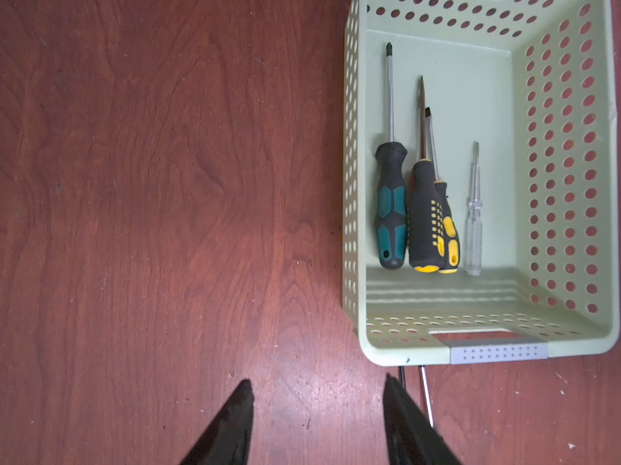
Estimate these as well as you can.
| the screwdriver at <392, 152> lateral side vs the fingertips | right |
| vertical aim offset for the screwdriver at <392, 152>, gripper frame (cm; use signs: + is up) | 4.3 |
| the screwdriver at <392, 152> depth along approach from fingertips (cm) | 18.7 |
